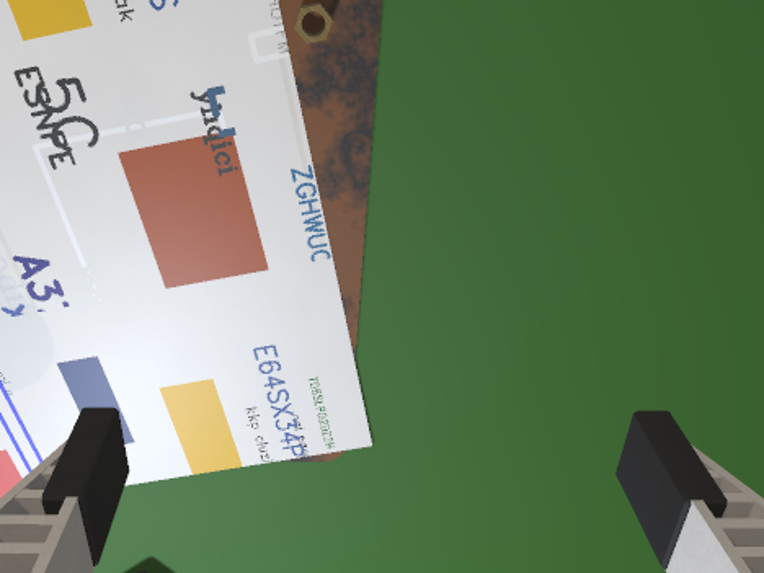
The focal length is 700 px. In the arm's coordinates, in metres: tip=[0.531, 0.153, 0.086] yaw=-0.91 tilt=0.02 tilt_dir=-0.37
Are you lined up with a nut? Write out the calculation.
Nut: at (307, 35)
Going straight down, the gripper lands at: (346, 205)
Offset right in the picture ≈ -0.012 m
Offset up in the picture ≈ 0.054 m
Picture right, in the arm's axes = (cos(yaw), sin(yaw)) = (cos(-0.91), sin(-0.91)) = (0.614, -0.790)
Picture up, in the arm's axes = (-sin(yaw), cos(yaw)) = (0.790, 0.614)
Move = offset right × picture right + offset up × picture up = -0.012 × (0.614, -0.790) + 0.054 × (0.790, 0.614) = (0.035, 0.043) m
Goal = tip + move = (0.531, 0.153) + (0.035, 0.043) = (0.566, 0.196) m
Distance to move = √(0.035² + 0.043²) = 0.055 m
Lined up (within 0.02 m)? 0.055 ≥ 0.02, so no
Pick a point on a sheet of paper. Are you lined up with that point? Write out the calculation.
Sheet of paper: at (56, 248)
Going straight down, the gripper lands at: (346, 205)
Offset right in the picture ≈ -0.098 m
Offset up in the picture ≈ -0.016 m
Picture right, in the arm's axes = (cos(yaw), sin(yaw)) = (cos(-0.91), sin(-0.91)) = (0.614, -0.790)
Picture up, in the arm's axes = (-sin(yaw), cos(yaw)) = (0.790, 0.614)
Move = offset right × picture right + offset up × picture up = -0.098 × (0.614, -0.790) + (-0.016) × (0.790, 0.614) = (-0.073, 0.068) m
Goal = tip + move = (0.531, 0.153) + (-0.073, 0.068) = (0.458, 0.221) m
Distance to move = √((-0.073)² + 0.068²) = 0.100 m
Lined up (within 0.02 m)? 0.100 ≥ 0.02, so no
